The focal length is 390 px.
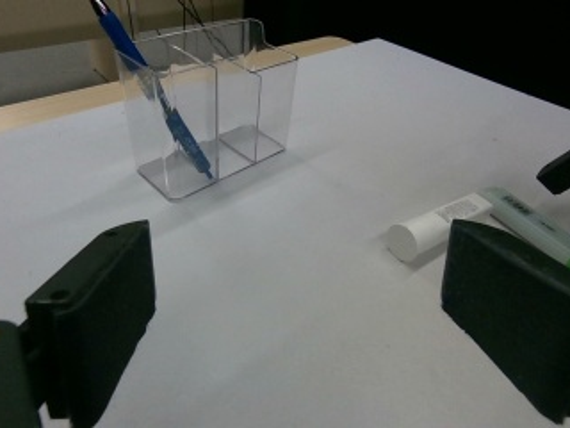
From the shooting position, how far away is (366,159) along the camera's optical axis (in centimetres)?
36.6

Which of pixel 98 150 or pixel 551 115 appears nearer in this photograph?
pixel 98 150

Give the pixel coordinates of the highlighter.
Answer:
(569, 255)

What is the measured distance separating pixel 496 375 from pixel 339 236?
125 mm

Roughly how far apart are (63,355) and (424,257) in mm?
253

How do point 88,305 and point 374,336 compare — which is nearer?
point 88,305

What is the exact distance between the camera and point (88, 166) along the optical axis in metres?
0.316

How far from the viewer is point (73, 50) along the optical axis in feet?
7.154

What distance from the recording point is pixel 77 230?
260mm

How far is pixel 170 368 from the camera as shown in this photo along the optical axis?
7.74 inches

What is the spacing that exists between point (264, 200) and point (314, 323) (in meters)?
0.114

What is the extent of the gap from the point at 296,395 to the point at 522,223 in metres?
0.216

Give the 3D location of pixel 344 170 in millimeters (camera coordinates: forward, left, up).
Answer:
(349, -53, 39)

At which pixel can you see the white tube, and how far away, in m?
[435, 229], 0.267 m

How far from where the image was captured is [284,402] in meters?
0.191

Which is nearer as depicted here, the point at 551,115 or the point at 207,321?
the point at 207,321

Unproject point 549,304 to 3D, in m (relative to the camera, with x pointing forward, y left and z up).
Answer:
(0.069, -0.046, -0.016)

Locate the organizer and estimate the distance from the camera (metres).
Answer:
(212, 98), 0.263 metres

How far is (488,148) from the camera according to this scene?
403 millimetres

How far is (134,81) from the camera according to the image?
25.2cm
